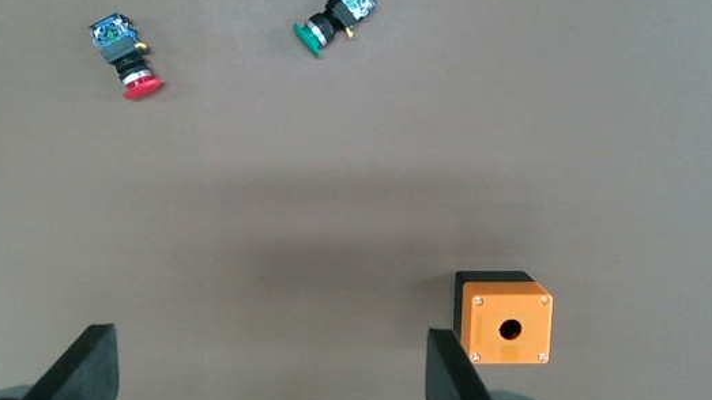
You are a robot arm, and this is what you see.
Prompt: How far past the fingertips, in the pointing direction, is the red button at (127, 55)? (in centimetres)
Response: 36.5 cm

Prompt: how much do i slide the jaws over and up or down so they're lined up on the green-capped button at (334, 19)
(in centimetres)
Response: 3.6 cm right and 14.2 cm up

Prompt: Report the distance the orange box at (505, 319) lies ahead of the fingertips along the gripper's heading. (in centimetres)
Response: 32.5 cm

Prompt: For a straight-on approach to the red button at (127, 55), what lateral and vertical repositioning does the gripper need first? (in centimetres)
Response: 16.5 cm left and 10.9 cm up

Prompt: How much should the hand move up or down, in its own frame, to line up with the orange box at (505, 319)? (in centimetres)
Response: 14.4 cm down

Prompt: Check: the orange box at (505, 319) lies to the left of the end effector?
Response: no

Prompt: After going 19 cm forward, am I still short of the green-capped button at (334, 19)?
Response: yes

